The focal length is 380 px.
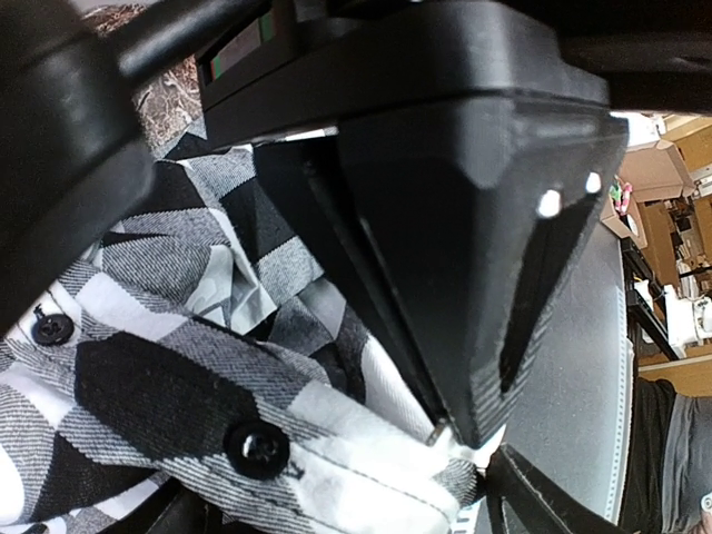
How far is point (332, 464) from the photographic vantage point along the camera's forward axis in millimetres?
68

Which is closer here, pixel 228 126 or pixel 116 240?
pixel 228 126

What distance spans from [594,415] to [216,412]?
0.52 metres

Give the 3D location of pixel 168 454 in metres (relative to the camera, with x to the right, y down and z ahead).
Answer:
(-0.036, 0.037, 0.065)

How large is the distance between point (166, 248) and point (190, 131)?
0.458 ft

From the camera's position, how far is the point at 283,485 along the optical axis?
0.07 metres

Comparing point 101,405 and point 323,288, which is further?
point 323,288

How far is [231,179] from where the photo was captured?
181 millimetres

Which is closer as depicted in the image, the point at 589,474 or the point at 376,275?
the point at 376,275

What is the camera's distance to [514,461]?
0.08 m

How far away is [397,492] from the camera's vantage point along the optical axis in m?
0.07

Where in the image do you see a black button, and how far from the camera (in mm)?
(256,447), 67 mm

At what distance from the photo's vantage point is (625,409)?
18.78 inches

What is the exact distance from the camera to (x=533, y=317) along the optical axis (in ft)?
0.24

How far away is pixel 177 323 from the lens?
0.289ft

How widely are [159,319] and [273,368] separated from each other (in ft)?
0.11

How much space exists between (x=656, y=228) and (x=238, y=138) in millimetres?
2434

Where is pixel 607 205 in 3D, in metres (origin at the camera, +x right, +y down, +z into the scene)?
(0.452, -0.110, 0.549)
